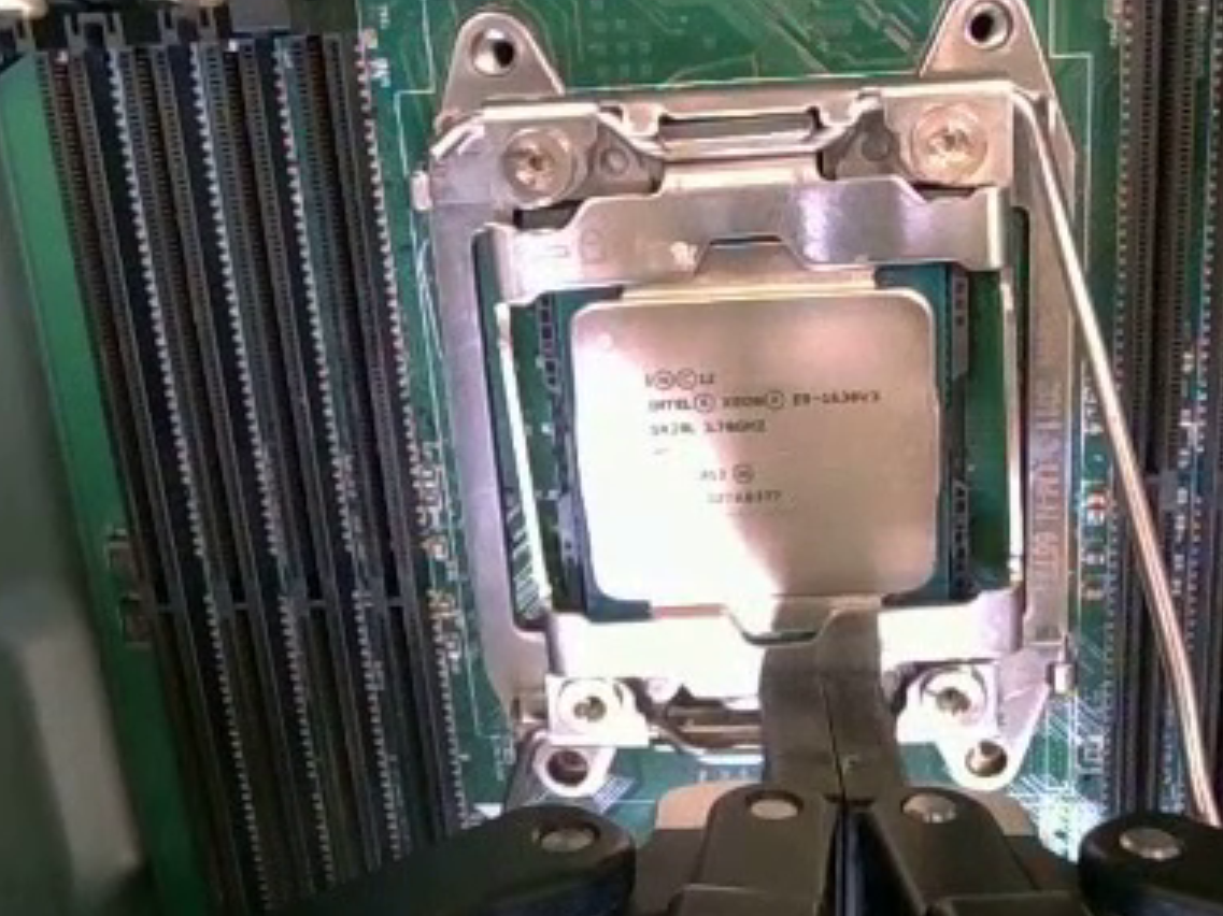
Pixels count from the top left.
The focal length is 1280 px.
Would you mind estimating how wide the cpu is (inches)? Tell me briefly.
Around 1.7 in across.
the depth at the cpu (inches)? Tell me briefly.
Maybe 6.0 in.
